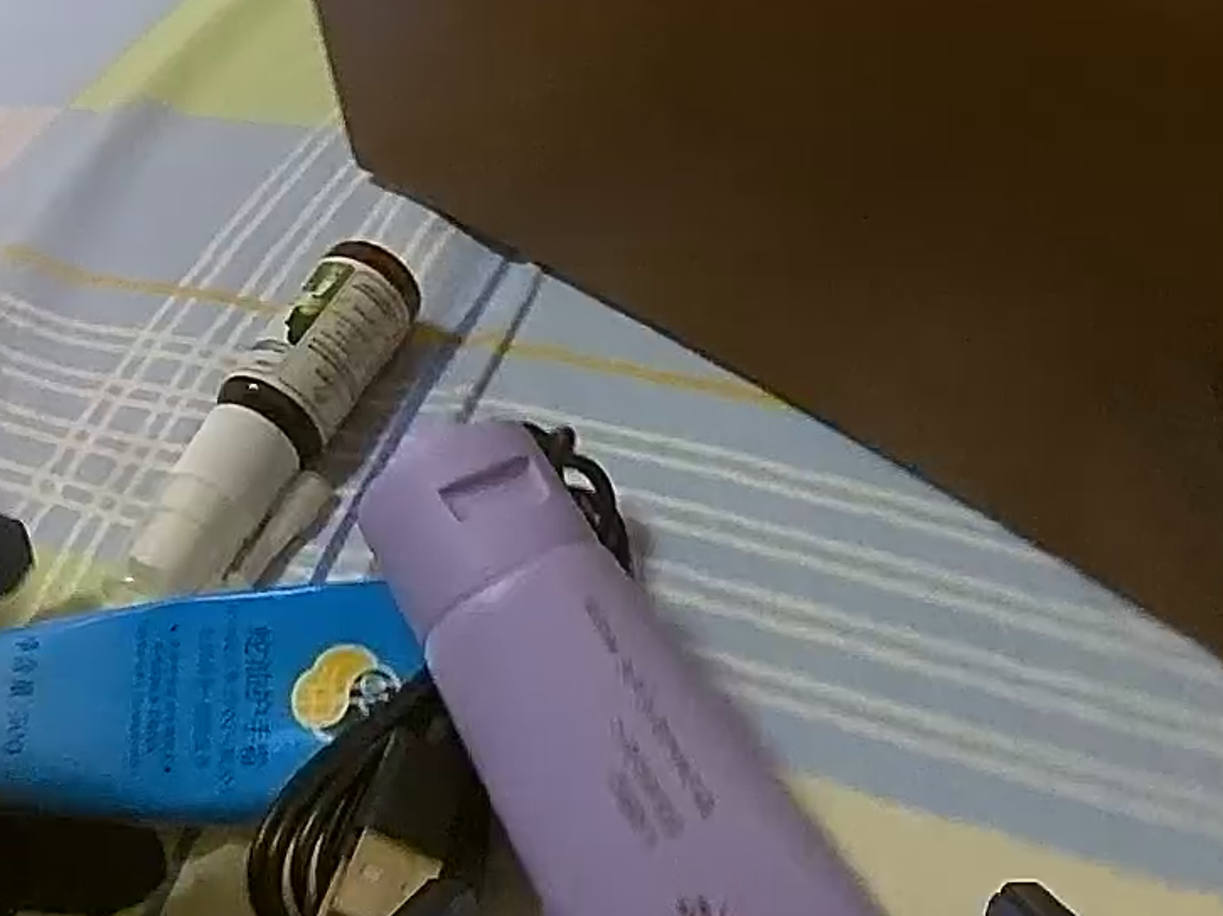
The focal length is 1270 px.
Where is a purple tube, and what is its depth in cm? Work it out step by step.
Pixel: (642, 773)
Opposite edges: (520, 866), (742, 713)
Apparent size = sqrt((742 - 520)^2 + (866 - 713)^2) = 270 px
True size ≈ 3.6 cm
Depth = focal length * true size / apparent size = 1270 * 3.6 / 270 = 16.9 cm
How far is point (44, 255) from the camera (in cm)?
28.2
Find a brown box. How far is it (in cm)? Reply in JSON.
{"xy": [1072, 251], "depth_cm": 16.7}
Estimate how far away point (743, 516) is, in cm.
22.7
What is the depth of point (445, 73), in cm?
23.9
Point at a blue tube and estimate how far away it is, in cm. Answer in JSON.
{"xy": [162, 697], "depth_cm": 19.0}
